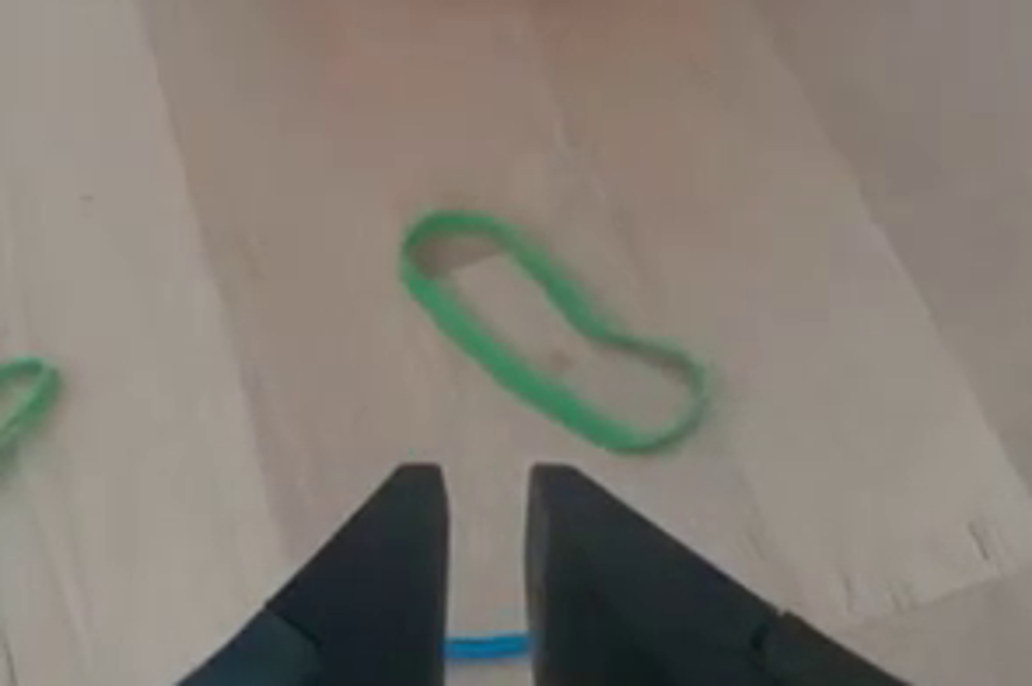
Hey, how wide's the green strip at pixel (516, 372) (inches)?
~1.1 inches
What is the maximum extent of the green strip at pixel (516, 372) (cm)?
~7.7 centimetres
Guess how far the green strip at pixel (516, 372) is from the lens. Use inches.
~9.6 inches
